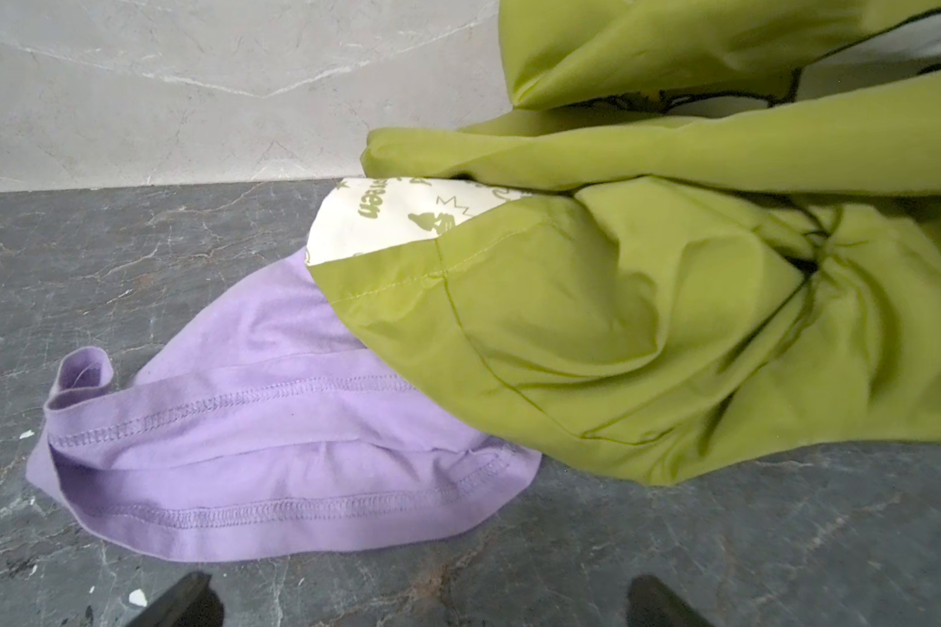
Tell me how much farther the gripper must advance to line up with the green garment @ (769, 281).
[1] 143 mm [2] 228 mm [3] 89 mm [4] 56 mm
[3]
What horizontal-and-vertical displacement aligns the gripper with the green garment @ (769, 281)?
[1] 133 mm to the right, 39 mm down [2] 133 mm to the left, 39 mm down [3] 133 mm to the right, 39 mm up [4] 133 mm to the left, 39 mm up
[3]
how much distance between gripper fingers and the cloth @ (267, 444)
[1] 928 mm [2] 124 mm [3] 474 mm [4] 242 mm
[2]
